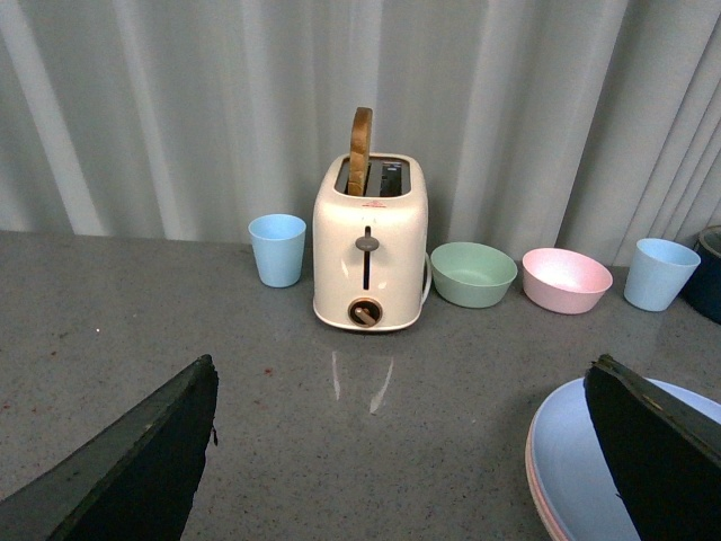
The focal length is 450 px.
**Question:** From the camera's point of view, how much farther is the spot at (156, 184) than the spot at (381, 373), in inches? No need to be exact.
**Answer:** Approximately 8 in.

**Question:** What's the range from the camera to the spot at (114, 287), in inches? No need to be exact.
**Answer:** 25 in from the camera.

**Question:** Which has the larger distance to the camera, the spot at (386, 486) or the spot at (115, 247)?
**Answer:** The spot at (115, 247) lies farther out.

**Question:** From the camera, how far is the spot at (679, 462), in inches? No need to be exact.
**Answer:** Its depth is about 3 in.

**Question:** How far off is the spot at (464, 259) from whoever took this picture, in inches? No need to be exact.
**Answer:** It's roughly 27 in from the lens.

**Question:** Estimate how far the spot at (386, 486) lies from the spot at (156, 184) in the physical scene. (in inches) No need to be exact.
**Answer:** I'd say 22 in.

**Question:** Distance between the spot at (114, 287) and the spot at (115, 247) please
(in inches) No need to be exact.
**Answer:** roughly 5 in

